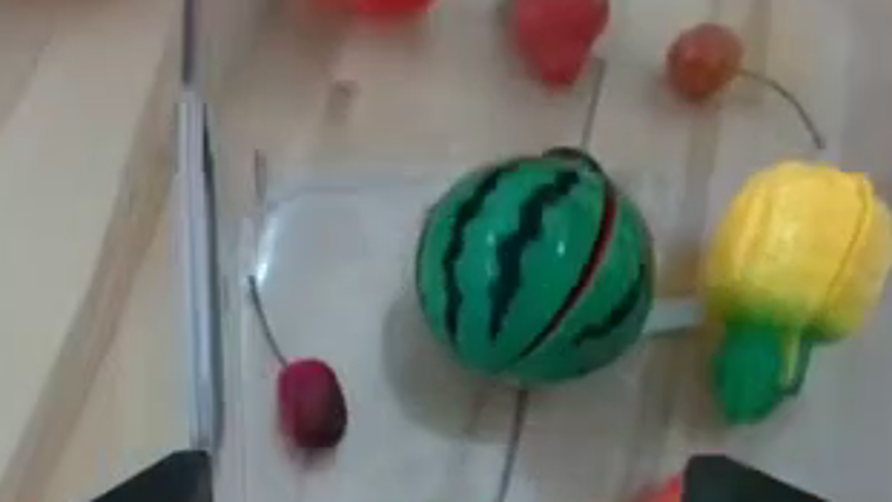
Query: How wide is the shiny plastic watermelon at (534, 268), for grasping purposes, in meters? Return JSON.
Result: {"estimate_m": 0.061}
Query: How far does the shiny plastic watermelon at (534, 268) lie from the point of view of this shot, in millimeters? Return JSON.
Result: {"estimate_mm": 224}
